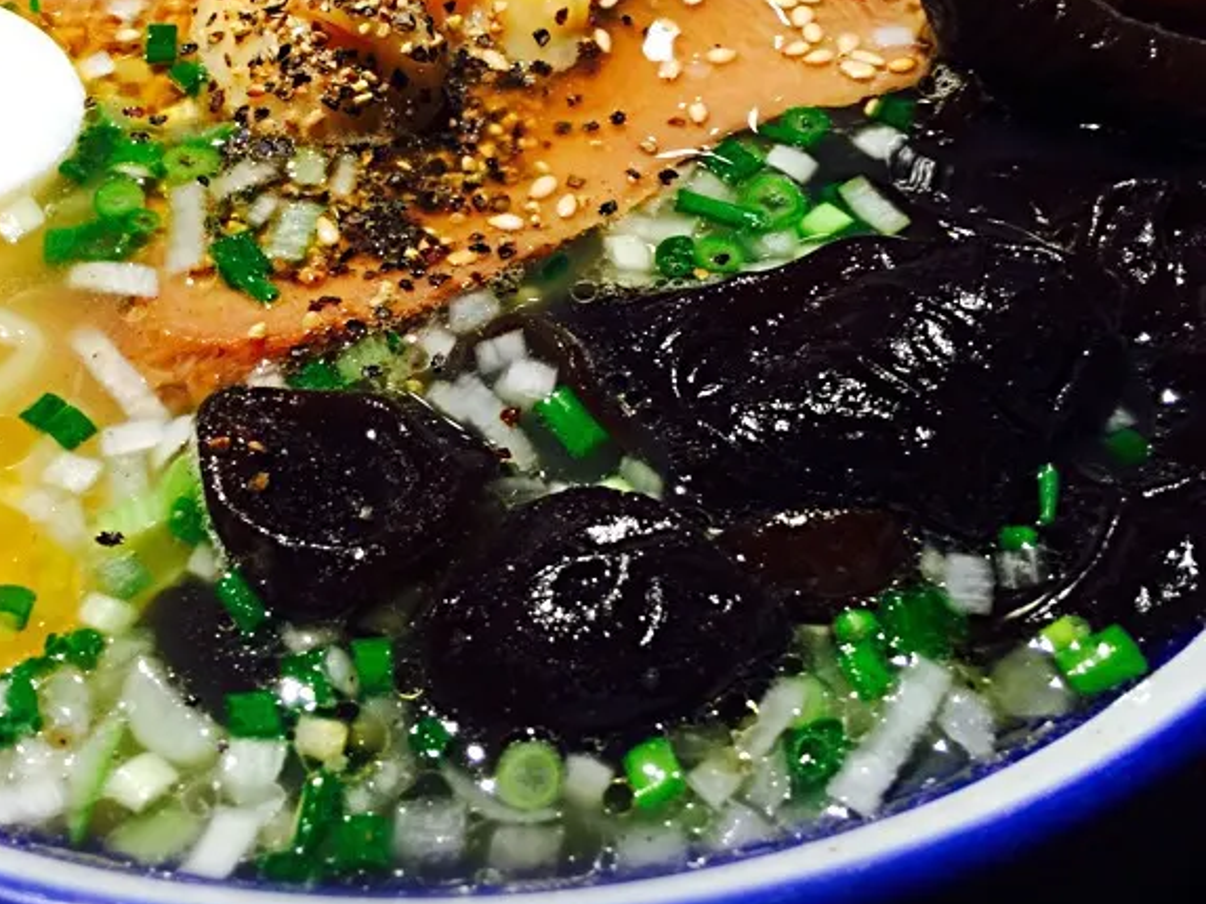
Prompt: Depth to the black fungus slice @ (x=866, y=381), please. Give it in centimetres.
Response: 23.2 cm

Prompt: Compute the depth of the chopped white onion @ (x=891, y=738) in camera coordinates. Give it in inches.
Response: 8.7 in

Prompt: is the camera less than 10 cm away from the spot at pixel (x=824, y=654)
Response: no

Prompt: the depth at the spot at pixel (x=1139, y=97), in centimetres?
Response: 26.6 cm

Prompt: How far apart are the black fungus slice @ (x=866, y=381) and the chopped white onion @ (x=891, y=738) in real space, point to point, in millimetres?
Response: 33 mm

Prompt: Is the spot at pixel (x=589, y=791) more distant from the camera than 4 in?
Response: yes

